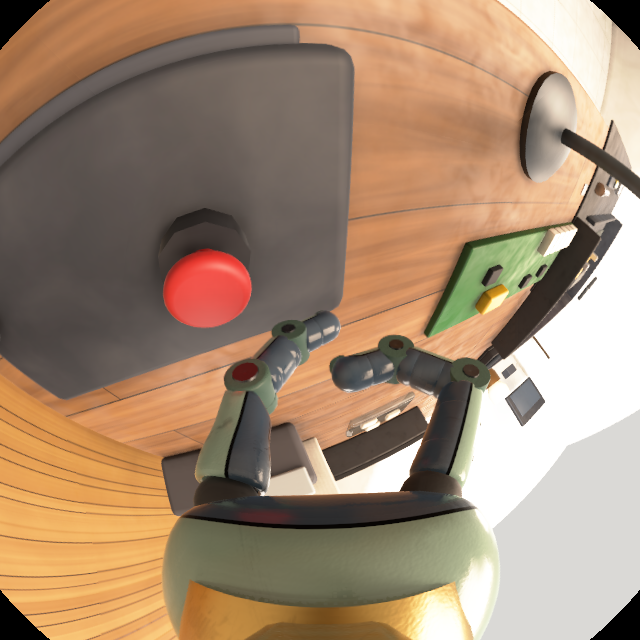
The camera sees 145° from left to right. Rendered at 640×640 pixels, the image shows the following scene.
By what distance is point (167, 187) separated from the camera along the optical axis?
63 mm

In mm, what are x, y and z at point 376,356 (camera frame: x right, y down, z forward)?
(15, 10, 66)

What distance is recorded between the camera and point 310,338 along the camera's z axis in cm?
8.1

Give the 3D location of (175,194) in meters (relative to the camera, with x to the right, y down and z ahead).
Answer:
(-0.047, -0.041, 0.066)

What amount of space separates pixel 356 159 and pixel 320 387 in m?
0.325

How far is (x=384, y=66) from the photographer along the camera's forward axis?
8.7 cm

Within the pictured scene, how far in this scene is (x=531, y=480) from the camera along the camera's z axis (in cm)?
214.8

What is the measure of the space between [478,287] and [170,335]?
374 mm

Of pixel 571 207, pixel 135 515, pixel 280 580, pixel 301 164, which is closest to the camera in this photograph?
pixel 280 580

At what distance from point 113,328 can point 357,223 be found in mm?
168

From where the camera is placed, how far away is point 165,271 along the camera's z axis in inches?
2.91

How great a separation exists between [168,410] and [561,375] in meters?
4.414

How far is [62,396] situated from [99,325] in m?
0.089

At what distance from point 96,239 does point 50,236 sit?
21 mm

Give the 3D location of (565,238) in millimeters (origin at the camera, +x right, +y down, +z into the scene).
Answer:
(479, -159, 307)

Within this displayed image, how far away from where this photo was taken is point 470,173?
170 millimetres

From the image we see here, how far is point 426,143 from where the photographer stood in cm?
13.7

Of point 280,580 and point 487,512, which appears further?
point 487,512

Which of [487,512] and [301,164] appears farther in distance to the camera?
[487,512]

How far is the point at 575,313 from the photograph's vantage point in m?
2.096

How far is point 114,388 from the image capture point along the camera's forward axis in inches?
7.74

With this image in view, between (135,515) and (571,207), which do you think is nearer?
(571,207)

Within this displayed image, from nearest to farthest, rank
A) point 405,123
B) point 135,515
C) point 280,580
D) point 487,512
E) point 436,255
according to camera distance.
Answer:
point 280,580 → point 405,123 → point 436,255 → point 135,515 → point 487,512
